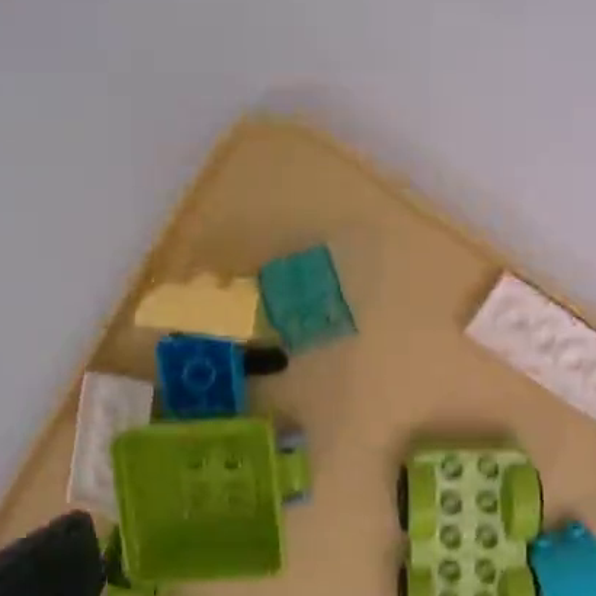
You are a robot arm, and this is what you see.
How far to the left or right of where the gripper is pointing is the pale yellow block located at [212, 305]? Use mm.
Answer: 66 mm to the left or so.
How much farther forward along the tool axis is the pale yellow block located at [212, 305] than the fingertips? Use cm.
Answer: 14.1 cm.
